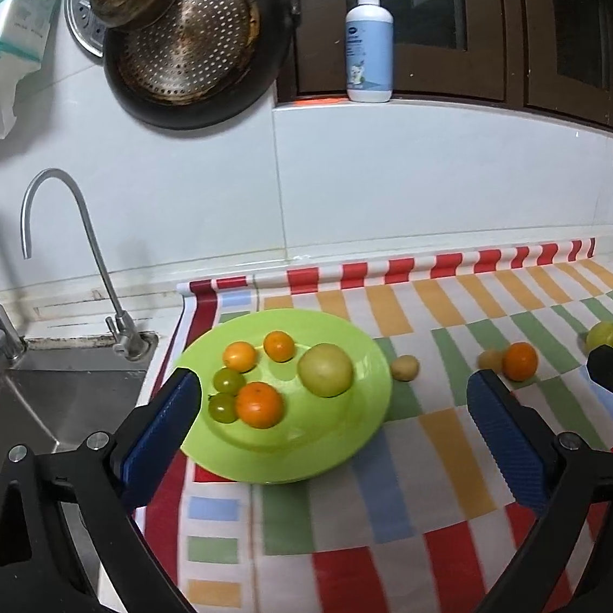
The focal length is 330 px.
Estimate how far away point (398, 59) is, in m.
0.40
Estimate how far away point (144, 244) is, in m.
0.41
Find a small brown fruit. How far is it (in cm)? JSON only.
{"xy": [404, 368], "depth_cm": 31.0}
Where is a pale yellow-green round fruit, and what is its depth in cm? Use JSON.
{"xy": [325, 369], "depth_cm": 28.3}
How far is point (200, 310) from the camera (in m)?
0.44
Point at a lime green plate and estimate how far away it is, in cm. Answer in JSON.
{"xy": [365, 408], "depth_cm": 27.6}
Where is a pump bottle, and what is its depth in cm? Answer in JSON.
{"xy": [369, 40], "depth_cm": 33.0}
